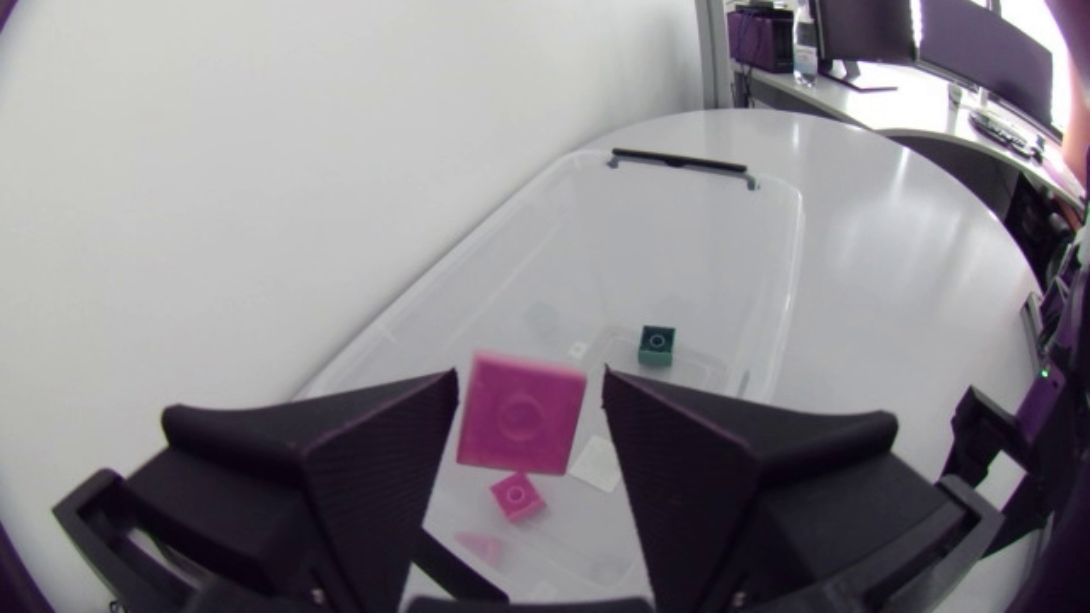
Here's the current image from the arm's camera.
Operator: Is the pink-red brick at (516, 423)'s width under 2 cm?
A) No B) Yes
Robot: A
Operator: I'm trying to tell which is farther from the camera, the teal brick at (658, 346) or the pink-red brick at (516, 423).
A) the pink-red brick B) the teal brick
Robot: B
